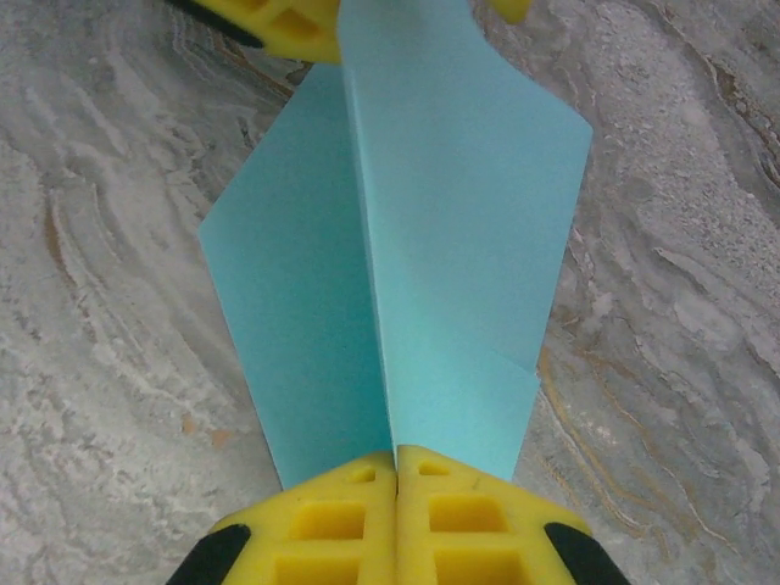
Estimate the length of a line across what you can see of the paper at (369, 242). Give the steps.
Physical size: about 10.1 cm
Edge pixels: (212, 209), (555, 282)
Size in pixels = sqrt((555 - 212)^2 + (282 - 209)^2) = 351 px
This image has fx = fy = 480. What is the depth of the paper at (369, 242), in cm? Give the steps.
Depth = focal length * physical size / size in pixels = 480 * 10.1 / 351 = 13.8 cm
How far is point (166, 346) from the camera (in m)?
0.112
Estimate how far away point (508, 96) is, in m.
0.170
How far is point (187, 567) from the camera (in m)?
0.056
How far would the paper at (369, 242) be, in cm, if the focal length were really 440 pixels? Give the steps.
Depth = focal length * physical size / size in pixels = 440 * 10.1 / 351 = 12.7 cm
